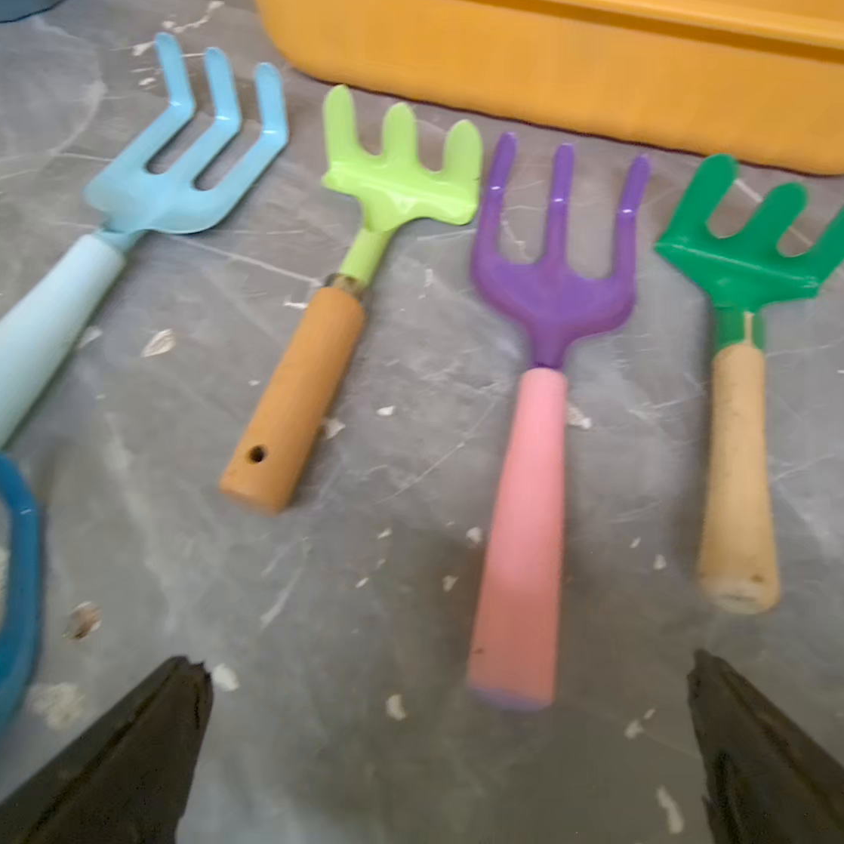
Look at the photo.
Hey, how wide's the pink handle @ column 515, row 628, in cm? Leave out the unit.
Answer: 2.4
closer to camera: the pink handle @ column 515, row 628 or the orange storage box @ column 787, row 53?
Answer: pink handle
